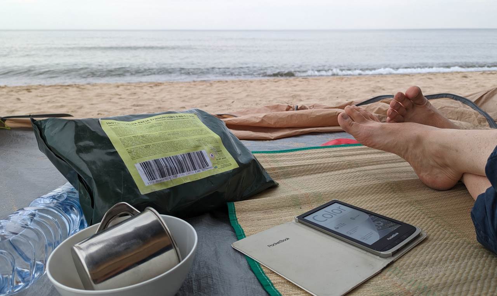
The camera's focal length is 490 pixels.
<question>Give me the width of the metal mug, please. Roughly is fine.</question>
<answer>Close to 75 millimeters.</answer>
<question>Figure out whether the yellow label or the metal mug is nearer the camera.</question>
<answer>That would be the metal mug.</answer>
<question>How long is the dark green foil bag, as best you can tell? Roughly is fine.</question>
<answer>324 millimeters.</answer>
